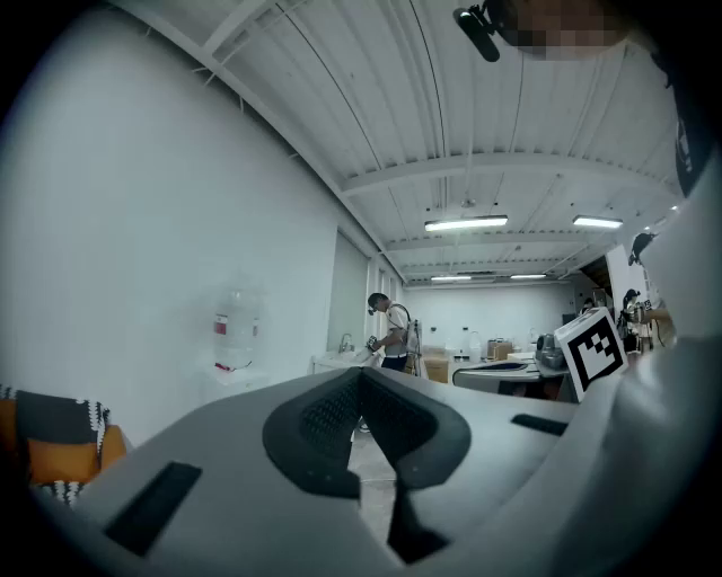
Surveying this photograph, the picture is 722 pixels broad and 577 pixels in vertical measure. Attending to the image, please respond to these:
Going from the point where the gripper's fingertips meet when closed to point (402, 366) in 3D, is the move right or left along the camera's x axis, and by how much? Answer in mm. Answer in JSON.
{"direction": "right", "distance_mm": 449}

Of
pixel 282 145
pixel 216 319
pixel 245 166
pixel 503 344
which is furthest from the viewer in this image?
pixel 503 344

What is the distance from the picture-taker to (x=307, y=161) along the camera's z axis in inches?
57.64

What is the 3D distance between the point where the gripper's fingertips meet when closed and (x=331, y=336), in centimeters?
217.8

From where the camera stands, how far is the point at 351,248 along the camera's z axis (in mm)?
2918

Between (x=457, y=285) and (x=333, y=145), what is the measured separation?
15.970ft

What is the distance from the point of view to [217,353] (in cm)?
71.1

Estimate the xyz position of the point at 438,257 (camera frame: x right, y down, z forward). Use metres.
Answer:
(2.077, -0.750, 4.153)

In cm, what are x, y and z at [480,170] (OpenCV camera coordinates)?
(124.5, -118.7, 132.3)

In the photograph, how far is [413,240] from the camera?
3.425 meters

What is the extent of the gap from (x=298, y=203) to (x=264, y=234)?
55.2cm

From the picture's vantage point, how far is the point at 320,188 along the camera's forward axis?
1864mm

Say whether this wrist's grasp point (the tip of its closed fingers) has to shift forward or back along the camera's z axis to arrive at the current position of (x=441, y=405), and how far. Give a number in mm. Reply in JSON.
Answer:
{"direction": "back", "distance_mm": 52}

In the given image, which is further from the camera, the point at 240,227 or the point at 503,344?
the point at 503,344

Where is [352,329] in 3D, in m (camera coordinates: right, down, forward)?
(-0.096, 0.716, 2.743)

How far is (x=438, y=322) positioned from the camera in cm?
504.0

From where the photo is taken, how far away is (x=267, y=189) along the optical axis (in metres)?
1.197

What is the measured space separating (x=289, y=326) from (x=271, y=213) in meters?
0.960

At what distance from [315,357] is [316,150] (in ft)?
7.064

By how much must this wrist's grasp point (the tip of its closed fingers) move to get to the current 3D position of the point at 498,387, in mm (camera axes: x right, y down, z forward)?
(137, 52, 22)

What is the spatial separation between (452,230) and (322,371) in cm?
318.1

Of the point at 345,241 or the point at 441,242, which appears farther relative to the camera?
the point at 441,242

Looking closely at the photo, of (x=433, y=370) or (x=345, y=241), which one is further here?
(x=433, y=370)

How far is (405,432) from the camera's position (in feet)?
0.208

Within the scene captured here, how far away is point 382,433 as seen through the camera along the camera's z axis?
0.076 meters

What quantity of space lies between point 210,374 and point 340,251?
218.7cm

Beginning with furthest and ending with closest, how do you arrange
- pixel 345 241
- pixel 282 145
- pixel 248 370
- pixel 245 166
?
pixel 345 241 > pixel 282 145 > pixel 245 166 > pixel 248 370
